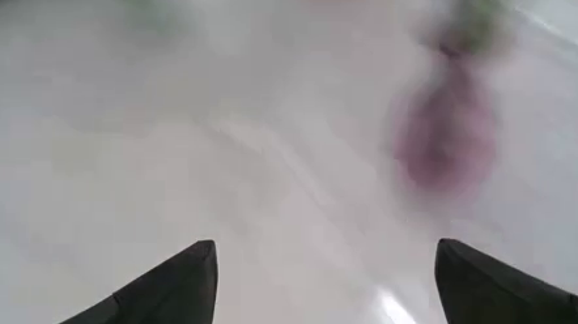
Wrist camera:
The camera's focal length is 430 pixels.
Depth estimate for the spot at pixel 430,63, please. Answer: 37.8 centimetres
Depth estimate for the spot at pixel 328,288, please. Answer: 26.5 centimetres
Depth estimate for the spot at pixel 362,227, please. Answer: 28.8 centimetres
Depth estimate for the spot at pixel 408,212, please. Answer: 28.9 centimetres
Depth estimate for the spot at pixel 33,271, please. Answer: 31.1 centimetres
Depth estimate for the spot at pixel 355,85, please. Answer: 37.7 centimetres
